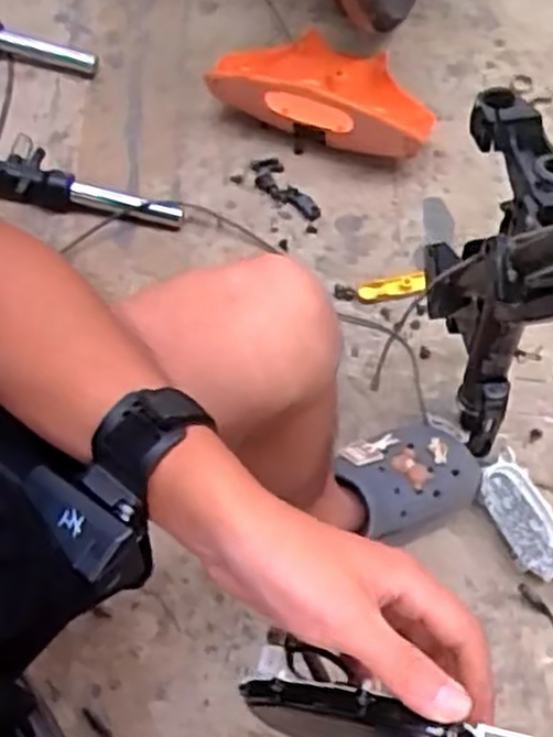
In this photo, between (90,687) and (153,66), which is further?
(153,66)

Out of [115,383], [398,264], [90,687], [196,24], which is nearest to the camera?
[115,383]

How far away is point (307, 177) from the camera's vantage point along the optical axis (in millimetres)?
1064

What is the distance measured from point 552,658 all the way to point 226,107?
77.7cm

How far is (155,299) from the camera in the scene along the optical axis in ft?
1.528

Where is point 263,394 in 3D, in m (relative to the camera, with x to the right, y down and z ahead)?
(-0.007, 0.015, 0.456)

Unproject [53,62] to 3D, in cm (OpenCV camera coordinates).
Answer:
(-29.8, -40.8, 110.9)

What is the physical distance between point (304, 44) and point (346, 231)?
10.55 inches

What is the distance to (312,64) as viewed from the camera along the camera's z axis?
3.480ft

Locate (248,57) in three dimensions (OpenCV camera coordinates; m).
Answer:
(-0.037, -0.399, 1.076)

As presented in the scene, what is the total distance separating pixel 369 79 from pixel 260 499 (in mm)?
853

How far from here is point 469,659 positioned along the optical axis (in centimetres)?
36.5

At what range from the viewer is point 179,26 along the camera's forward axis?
1197 mm

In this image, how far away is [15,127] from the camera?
109.2 cm

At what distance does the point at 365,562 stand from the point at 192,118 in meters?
0.876

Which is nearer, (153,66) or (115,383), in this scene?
(115,383)

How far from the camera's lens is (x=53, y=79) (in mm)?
1120

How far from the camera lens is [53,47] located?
1108 millimetres

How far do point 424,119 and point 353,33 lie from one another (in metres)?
0.205

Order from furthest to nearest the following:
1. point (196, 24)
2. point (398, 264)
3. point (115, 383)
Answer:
point (196, 24) > point (398, 264) > point (115, 383)

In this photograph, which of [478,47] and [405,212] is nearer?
[405,212]

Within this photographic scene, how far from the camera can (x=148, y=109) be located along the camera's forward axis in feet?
3.615

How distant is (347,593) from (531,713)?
56.2cm
